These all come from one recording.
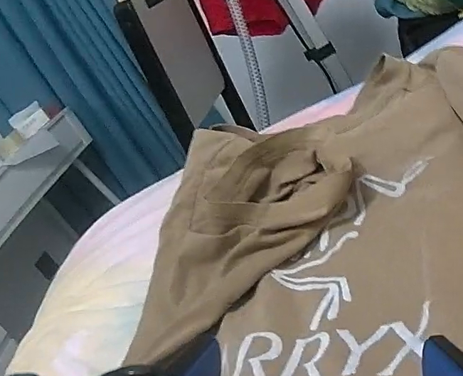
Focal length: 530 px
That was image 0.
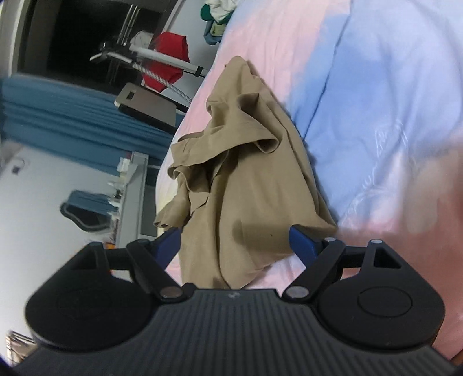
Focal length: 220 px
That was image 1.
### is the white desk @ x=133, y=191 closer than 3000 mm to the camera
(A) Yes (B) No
A

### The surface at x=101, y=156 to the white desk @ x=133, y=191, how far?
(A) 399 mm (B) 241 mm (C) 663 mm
C

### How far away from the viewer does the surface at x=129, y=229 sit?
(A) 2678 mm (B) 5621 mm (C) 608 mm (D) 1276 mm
D

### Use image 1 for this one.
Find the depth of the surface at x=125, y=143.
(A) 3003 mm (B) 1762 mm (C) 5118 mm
B

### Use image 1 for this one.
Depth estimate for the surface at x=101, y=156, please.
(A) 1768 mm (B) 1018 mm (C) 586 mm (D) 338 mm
A

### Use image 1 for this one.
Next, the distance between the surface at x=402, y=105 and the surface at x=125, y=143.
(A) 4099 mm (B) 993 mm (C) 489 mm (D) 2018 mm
D

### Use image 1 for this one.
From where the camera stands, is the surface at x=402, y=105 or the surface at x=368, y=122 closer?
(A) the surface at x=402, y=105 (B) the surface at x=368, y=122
A

